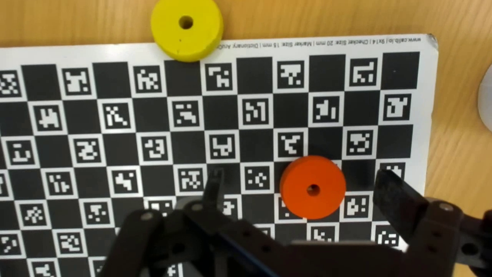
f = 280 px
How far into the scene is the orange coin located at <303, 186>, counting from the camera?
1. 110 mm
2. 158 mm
2. 158 mm
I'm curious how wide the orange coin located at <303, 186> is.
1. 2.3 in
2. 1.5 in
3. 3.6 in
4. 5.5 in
2. 1.5 in
